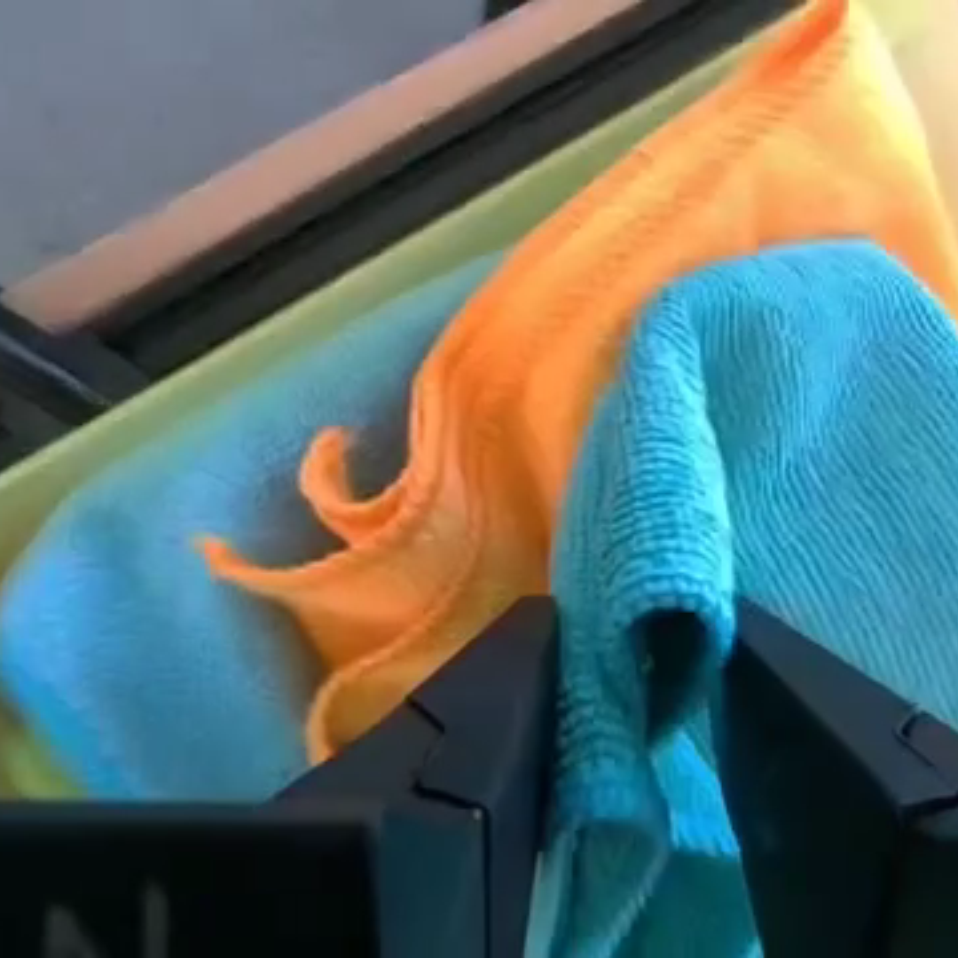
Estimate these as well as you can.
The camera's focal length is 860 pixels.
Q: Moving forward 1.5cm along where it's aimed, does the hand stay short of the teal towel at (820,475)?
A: yes
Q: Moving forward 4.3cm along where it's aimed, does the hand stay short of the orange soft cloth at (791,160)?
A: yes
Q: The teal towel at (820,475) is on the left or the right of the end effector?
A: right
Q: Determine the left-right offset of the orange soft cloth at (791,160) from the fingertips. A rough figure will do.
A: right 3cm
